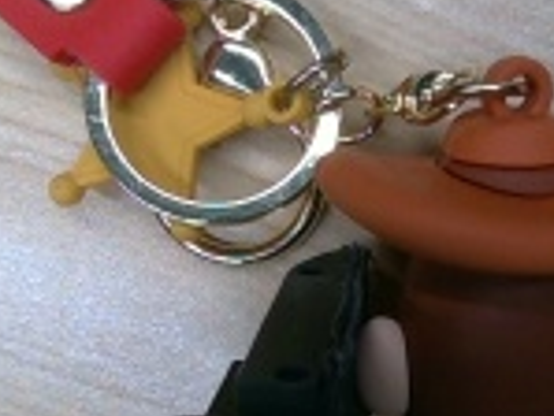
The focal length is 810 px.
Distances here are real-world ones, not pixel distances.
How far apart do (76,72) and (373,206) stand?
0.050 m

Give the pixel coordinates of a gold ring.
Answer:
[202, 139]

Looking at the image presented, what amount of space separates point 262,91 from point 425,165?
3.3 cm

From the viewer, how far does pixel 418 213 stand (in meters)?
0.072

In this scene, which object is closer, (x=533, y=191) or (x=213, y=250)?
(x=533, y=191)

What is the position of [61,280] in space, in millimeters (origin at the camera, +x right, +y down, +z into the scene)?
(-28, 10, 114)

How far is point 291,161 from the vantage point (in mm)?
107

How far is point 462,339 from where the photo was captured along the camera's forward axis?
77 millimetres

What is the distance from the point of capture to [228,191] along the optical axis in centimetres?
10.9

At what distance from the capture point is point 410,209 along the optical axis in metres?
0.073

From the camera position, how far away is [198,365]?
11.1cm

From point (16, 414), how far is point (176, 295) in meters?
0.028

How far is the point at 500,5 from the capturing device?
0.334ft

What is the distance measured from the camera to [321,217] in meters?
0.106

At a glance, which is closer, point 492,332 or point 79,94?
point 492,332

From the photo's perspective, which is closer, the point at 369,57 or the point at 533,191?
the point at 533,191

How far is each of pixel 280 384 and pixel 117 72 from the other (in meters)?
0.049

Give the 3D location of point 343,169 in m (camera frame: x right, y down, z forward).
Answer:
(0.007, -0.004, 0.078)
